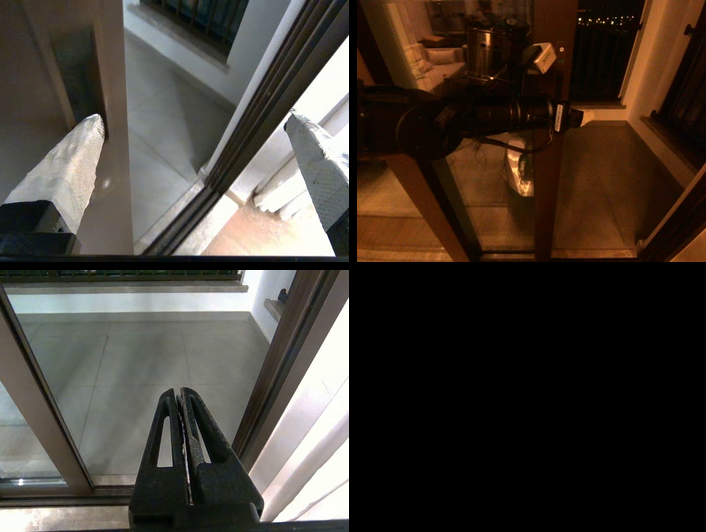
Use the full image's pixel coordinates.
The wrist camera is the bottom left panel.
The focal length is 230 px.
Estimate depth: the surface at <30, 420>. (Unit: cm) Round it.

The z-distance from the camera to the surface at <30, 420> is 61 cm.

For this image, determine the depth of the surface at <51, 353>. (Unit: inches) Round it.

From the viewpoint of this photo, the surface at <51, 353> is 62 in away.

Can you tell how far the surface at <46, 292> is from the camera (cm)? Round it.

The estimated depth of the surface at <46, 292> from the camera is 173 cm.

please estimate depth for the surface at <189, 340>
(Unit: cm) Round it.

In camera coordinates, the surface at <189, 340> has a depth of 173 cm.

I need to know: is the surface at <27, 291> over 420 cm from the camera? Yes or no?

no

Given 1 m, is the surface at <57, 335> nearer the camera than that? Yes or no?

no

